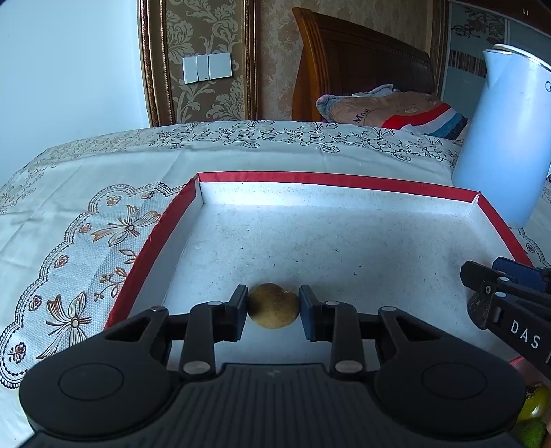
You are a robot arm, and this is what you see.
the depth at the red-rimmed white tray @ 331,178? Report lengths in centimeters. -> 24 cm
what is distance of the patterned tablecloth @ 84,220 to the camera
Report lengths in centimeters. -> 24 cm
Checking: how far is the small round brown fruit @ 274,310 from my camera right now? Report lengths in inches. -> 5 in
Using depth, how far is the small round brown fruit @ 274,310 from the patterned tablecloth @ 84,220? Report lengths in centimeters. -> 25 cm
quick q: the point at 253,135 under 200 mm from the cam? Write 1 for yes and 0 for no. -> 0
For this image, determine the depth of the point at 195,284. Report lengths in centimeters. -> 18 cm
